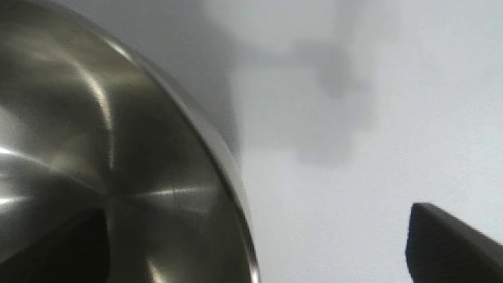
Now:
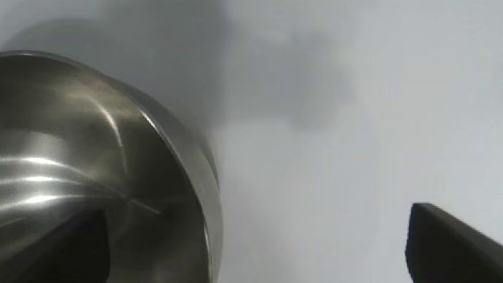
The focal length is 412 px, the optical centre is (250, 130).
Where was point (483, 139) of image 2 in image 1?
[448, 57]
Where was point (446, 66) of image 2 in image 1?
out of view
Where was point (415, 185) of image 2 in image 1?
[366, 114]
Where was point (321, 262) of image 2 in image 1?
[252, 209]
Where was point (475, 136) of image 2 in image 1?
[440, 53]
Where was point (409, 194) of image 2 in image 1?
[359, 125]
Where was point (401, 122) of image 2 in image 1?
[353, 35]
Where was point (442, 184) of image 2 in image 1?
[398, 112]
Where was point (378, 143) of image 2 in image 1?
[324, 62]
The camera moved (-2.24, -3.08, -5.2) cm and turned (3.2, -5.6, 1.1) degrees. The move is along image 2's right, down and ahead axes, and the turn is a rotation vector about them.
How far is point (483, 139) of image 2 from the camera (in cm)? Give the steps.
In image 1: (448, 57)
Lens distortion: small
Without the rotation = (448, 57) rotated by (-3.2, 5.6, -1.1) degrees = (497, 73)
Parallax in y = 73 − 139 = -66 px
Pixels from centre = 73 − 130 = -57 px
Depth = (focal length × move down − pixels from centre × move ahead) ÷ parallax = (412 × (-3.08) − (-57) × (-5.2)) ÷ (-66) = (-1268.96 − 296.4) ÷ (-66) = -1565.36 ÷ (-66) = 23.7 cm
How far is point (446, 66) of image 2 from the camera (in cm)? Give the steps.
In image 1: out of view, so can't triangulate
Estimated depth ≈ 24.2 cm
